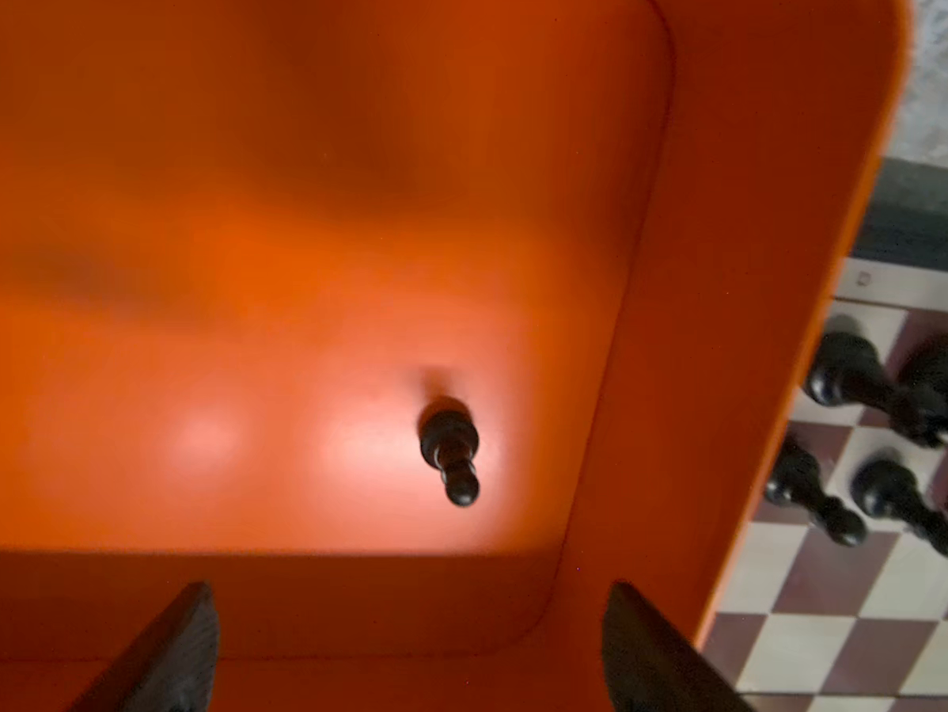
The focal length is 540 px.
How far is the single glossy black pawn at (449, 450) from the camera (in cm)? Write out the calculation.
Real span ≈ 2.3 cm
Endpoints: (449, 409), (449, 499)
Span in the image = 499 − 409 = 90 px
Depth = focal length × real span / span in the image = 540 × 2.3 / 90 = 13.8 cm
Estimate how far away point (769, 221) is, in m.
0.089
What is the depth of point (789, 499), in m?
0.138
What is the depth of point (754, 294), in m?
0.091
